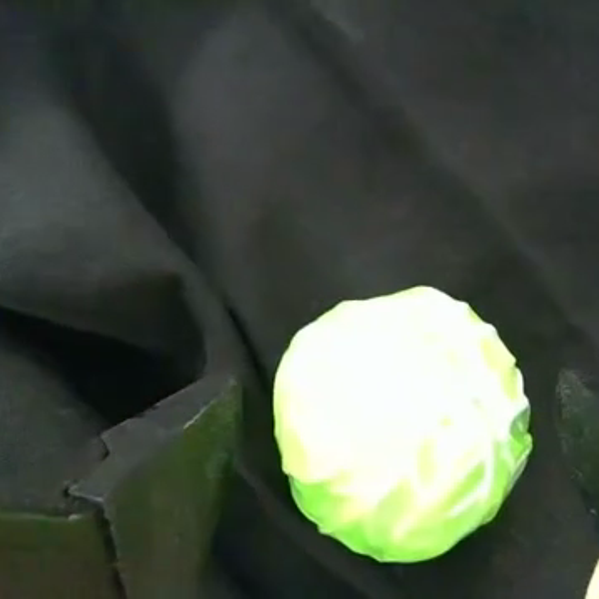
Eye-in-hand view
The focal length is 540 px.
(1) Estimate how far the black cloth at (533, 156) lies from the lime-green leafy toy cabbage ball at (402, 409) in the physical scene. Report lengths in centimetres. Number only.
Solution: 6.3
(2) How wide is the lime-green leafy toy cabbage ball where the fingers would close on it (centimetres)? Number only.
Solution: 4.5
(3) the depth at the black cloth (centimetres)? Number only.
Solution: 11.4
